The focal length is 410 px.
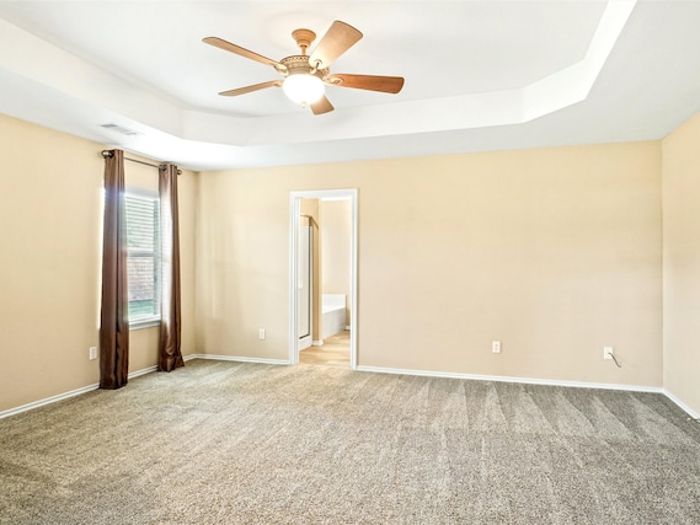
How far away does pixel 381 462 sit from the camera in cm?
268

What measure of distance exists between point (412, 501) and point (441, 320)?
260 centimetres

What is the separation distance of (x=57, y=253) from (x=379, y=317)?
331cm

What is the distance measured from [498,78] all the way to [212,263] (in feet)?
13.4

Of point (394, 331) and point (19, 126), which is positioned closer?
point (19, 126)

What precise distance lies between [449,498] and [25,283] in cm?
381

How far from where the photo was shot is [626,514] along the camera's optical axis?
2096 millimetres

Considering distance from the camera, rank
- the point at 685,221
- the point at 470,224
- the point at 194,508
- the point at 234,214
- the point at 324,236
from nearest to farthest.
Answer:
the point at 194,508 < the point at 685,221 < the point at 470,224 < the point at 234,214 < the point at 324,236

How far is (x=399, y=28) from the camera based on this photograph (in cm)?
272

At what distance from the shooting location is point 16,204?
3.60 meters

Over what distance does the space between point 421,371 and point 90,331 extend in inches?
138

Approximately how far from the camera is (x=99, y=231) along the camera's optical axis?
4322 mm

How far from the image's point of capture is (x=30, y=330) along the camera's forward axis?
3.71 m

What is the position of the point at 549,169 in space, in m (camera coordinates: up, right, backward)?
(0.99, 2.12, -4.34)

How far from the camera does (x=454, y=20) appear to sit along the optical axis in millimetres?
2599

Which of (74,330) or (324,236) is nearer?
(74,330)

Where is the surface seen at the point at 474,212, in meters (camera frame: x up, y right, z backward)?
(0.56, 1.39, -4.58)

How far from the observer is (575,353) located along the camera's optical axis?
4.24 metres

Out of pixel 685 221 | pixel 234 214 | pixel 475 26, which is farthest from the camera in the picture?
pixel 234 214

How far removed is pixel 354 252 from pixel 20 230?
3184 millimetres

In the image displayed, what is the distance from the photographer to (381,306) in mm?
4905

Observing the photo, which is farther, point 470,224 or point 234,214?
point 234,214

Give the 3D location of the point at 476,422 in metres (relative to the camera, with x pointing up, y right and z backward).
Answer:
(-1.30, 1.03, -3.33)
